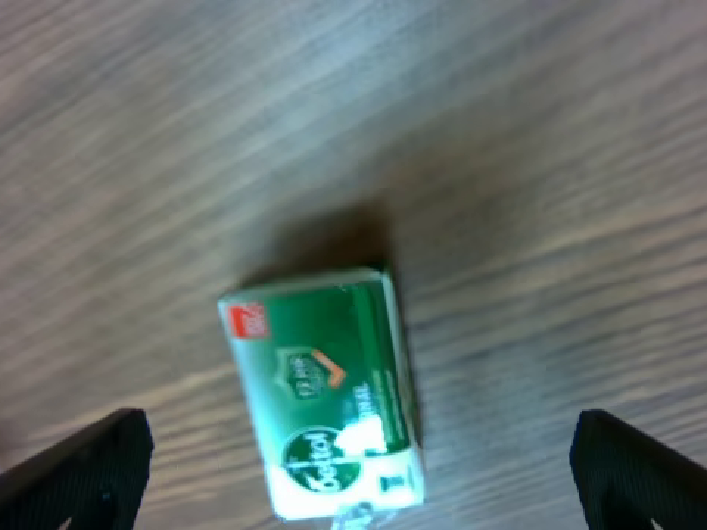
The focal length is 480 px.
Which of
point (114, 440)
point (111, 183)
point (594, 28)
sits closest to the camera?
point (114, 440)

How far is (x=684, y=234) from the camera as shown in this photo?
158 mm

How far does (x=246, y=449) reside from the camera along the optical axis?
0.195 metres

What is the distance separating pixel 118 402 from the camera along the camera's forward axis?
19.3cm

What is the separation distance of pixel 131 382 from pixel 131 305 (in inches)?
1.30

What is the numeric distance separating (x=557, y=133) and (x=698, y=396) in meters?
0.112

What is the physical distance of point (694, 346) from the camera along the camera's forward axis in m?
0.169

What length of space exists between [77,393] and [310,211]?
124mm

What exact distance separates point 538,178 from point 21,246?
18.7 centimetres

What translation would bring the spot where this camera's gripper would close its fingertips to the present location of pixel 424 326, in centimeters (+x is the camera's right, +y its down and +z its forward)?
(2.6, -1.2, 7.9)

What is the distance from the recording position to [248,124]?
6.22 inches

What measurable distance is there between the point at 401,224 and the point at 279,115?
5.4 cm

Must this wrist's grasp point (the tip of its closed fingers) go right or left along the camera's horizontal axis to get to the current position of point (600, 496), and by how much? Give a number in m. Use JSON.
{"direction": "right", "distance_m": 0.044}

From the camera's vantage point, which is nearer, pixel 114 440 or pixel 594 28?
pixel 114 440

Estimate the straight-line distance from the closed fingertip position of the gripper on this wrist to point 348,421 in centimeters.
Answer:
5.0

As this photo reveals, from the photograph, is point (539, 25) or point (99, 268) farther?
point (99, 268)

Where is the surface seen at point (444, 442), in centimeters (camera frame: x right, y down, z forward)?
(3.6, 7.0, 18.7)

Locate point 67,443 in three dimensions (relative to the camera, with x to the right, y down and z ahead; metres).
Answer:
(-0.046, 0.029, 0.076)

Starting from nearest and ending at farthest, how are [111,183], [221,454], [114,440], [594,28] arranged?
1. [114,440]
2. [594,28]
3. [111,183]
4. [221,454]

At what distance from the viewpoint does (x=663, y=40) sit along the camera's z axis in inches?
5.60

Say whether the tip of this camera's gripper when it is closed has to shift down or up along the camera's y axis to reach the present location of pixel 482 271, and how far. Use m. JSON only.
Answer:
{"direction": "up", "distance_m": 0.032}

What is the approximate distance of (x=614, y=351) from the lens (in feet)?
0.563

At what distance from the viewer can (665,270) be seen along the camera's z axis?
16.2 centimetres

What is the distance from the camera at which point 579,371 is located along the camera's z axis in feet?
0.574

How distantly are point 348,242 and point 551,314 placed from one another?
0.251 ft

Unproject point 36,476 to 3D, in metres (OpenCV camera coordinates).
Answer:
(-0.044, 0.029, 0.066)
